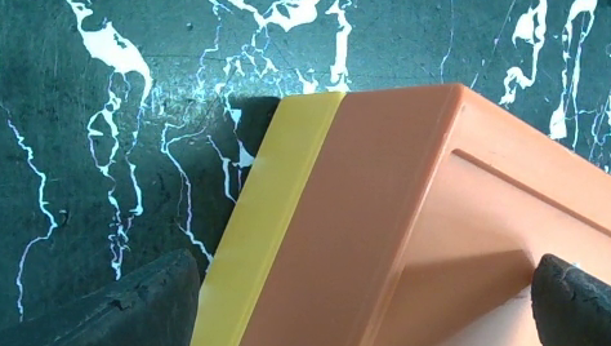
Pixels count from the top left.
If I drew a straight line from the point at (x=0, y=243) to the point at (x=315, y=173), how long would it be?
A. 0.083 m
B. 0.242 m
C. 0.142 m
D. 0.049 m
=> C.
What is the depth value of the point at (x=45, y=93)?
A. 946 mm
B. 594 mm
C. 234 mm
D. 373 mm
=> C.
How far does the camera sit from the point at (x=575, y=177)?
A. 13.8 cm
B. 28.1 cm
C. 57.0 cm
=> A.
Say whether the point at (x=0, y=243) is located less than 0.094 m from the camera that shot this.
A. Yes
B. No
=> B.
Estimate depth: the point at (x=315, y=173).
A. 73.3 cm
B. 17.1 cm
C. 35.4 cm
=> B.
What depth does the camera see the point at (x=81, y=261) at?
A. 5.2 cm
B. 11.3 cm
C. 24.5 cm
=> C.
